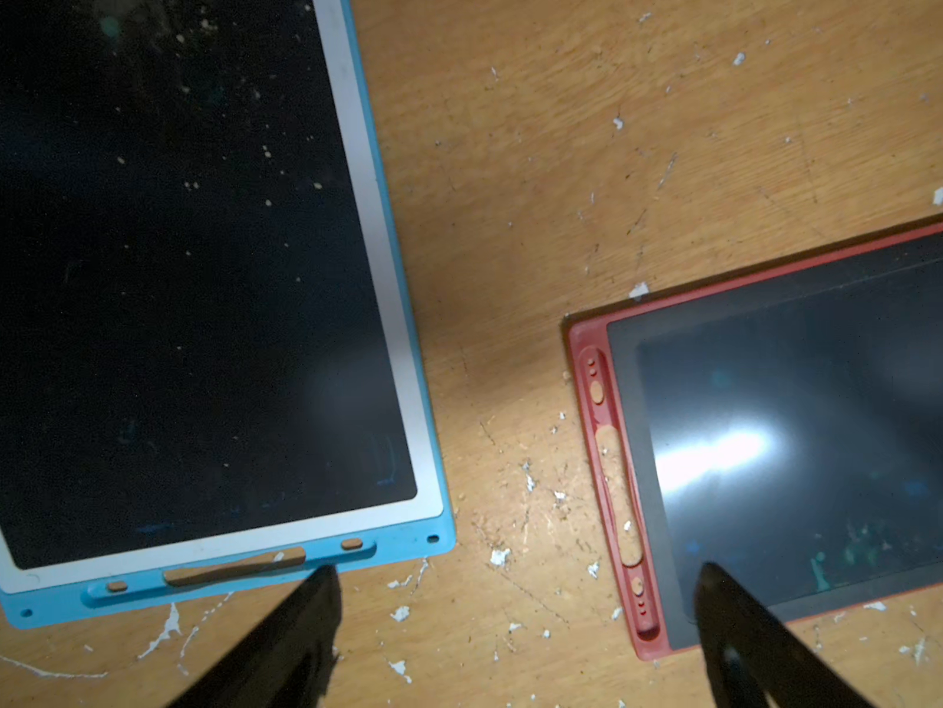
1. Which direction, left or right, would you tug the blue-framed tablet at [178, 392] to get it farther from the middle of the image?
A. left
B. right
A. left
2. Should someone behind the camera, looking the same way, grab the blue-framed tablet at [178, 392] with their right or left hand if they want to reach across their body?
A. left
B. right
B. right
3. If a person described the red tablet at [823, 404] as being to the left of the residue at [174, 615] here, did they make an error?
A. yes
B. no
A. yes
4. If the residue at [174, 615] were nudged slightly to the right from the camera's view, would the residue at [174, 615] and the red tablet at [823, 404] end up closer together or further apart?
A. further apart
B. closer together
B. closer together
